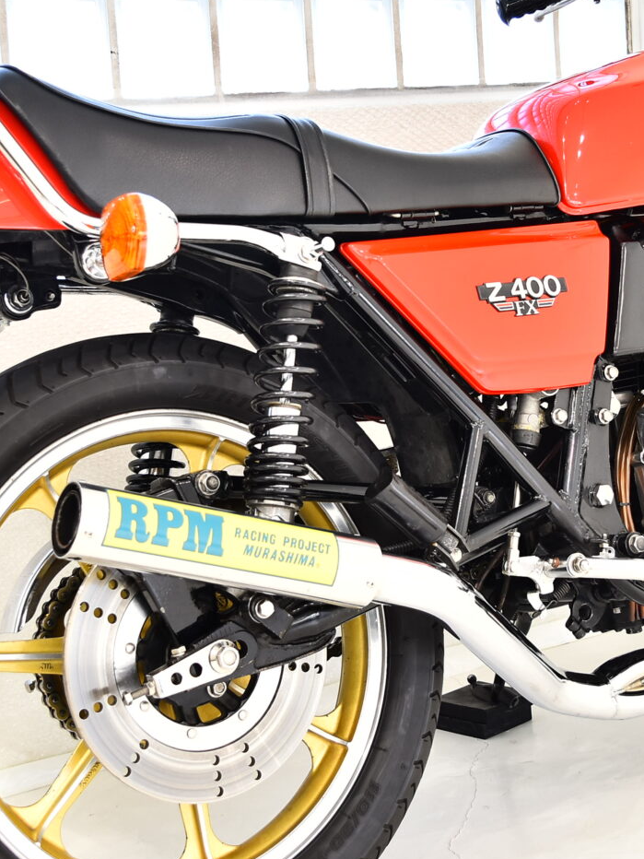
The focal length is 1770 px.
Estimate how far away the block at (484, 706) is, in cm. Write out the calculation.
Edge pixels: (440, 706), (531, 706)
Actual span ≈ 12.6 cm
Apparent span = 531 - 440 = 91 px
Depth = focal length * actual span / apparent span = 1770 * 12.6 / 91 = 245.1 cm
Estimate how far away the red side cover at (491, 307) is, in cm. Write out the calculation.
Edge pixels: (351, 264), (610, 242)
Actual span ≈ 27.6 cm
Apparent span = sqrt((610 - 351)^2 + (264 - 242)^2) = 260 px
Depth = focal length * actual span / apparent span = 1770 * 27.6 / 260 = 187.9 cm
